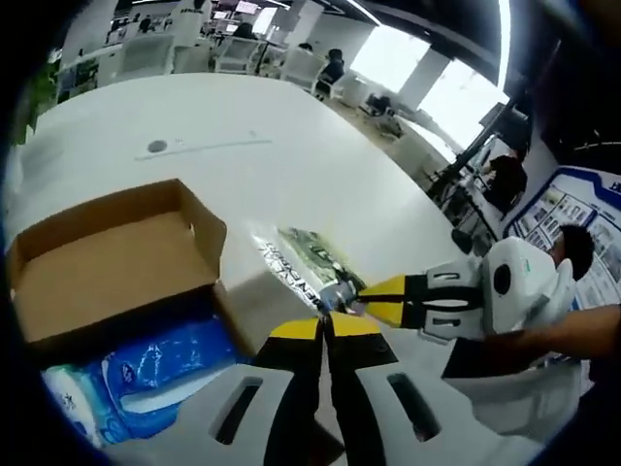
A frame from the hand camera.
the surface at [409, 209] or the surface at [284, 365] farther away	the surface at [409, 209]
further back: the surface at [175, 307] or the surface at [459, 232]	the surface at [459, 232]
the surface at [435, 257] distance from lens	41.7 centimeters
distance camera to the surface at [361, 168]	51.6 centimeters
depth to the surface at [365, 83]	350.7 centimeters
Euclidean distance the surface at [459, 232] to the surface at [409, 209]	21.5 centimeters
